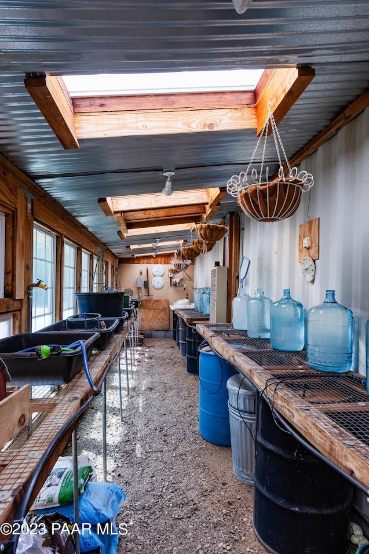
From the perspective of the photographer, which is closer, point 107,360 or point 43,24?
point 43,24

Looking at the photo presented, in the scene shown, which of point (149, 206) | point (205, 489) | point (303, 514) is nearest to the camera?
point (303, 514)

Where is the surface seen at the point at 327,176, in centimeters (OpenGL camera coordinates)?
(93, 66, -208)

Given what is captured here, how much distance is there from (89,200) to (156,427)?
2.41 metres

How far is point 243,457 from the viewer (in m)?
2.26

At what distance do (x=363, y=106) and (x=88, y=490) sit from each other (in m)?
2.51

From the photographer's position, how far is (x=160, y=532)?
178 cm

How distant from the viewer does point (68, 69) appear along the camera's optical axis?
135 cm

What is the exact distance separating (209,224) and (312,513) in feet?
8.51

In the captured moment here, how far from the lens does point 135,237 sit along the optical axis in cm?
601

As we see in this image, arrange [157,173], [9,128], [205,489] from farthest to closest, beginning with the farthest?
[157,173], [205,489], [9,128]

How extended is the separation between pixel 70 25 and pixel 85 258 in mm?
4538

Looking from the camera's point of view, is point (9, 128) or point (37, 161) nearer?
point (9, 128)

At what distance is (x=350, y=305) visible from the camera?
5.84 feet

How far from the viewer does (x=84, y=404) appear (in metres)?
1.15

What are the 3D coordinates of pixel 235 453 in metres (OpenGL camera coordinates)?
(0.37, -1.29, -2.32)

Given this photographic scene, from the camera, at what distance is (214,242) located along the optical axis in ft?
13.0

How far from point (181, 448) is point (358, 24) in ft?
9.65

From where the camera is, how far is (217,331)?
2.92 m

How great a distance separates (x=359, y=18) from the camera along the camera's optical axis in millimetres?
1143

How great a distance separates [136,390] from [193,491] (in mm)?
2240

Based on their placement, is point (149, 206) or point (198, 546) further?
point (149, 206)

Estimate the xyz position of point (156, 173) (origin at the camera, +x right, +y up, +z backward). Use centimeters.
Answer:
(-24, 89, -274)
